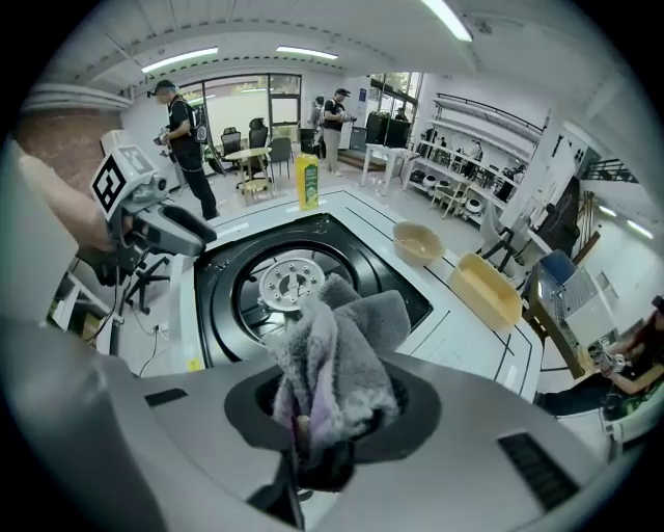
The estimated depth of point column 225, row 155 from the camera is 2894 mm.
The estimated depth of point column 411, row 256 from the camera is 275 mm.
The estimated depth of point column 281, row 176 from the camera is 2990 mm.
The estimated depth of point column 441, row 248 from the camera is 294 mm.
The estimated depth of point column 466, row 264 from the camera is 302 mm.
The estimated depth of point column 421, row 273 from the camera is 301 mm.
